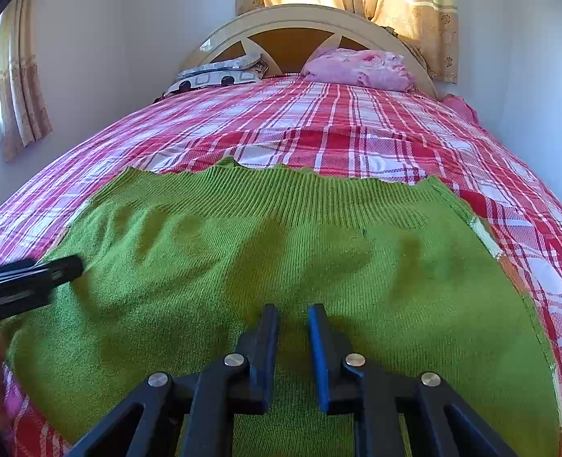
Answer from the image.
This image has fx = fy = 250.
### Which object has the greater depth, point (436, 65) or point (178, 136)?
point (436, 65)

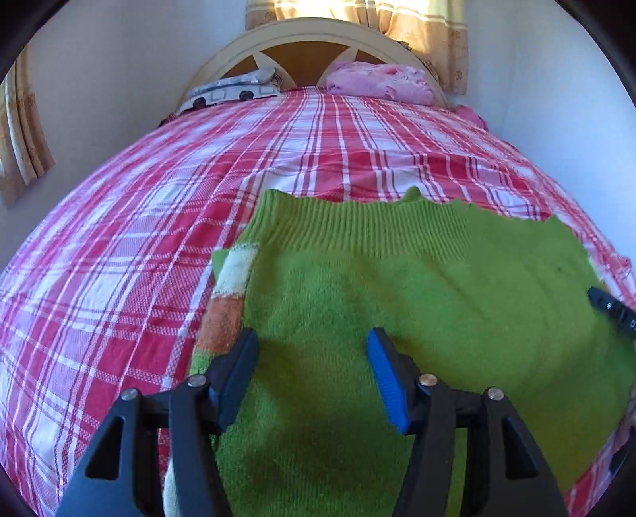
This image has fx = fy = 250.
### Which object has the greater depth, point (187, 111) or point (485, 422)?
point (187, 111)

